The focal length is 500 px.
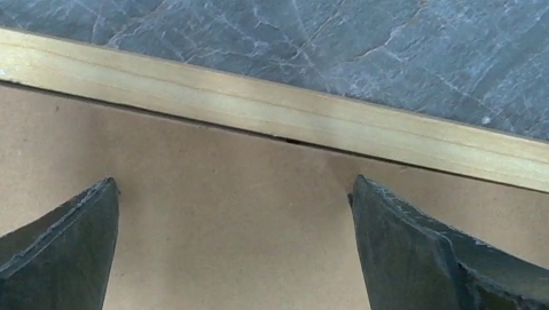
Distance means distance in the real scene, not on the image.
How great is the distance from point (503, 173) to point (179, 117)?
0.11 metres

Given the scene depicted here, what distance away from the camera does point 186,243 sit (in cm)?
16.3

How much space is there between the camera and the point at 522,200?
0.561 ft

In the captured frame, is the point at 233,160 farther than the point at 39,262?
Yes

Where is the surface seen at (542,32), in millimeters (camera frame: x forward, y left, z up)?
(168, -89, 41)

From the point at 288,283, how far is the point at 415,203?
5.0 cm

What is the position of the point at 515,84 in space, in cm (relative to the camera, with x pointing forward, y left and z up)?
(17.1, -8.1, 2.4)

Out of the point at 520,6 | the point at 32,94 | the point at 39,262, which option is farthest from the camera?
the point at 520,6

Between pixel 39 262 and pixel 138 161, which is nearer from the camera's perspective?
pixel 39 262

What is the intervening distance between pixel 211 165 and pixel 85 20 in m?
0.06

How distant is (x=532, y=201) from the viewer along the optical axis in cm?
17.2

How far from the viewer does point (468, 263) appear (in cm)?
8.8

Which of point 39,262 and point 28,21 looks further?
point 28,21

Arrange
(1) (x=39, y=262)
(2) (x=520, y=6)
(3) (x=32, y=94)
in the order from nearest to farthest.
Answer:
(1) (x=39, y=262) → (3) (x=32, y=94) → (2) (x=520, y=6)

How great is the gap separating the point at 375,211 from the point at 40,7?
119 millimetres

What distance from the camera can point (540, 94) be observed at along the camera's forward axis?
17.3cm

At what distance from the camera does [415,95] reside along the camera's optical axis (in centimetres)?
17.0

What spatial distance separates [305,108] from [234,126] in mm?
23

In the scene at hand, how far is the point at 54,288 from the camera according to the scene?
3.82 inches

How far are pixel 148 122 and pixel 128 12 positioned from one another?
1.44 inches

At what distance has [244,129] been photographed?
0.513 ft

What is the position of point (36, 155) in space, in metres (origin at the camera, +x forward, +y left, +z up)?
(0.149, 0.074, 0.000)

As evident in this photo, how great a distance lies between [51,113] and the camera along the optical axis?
14.7cm
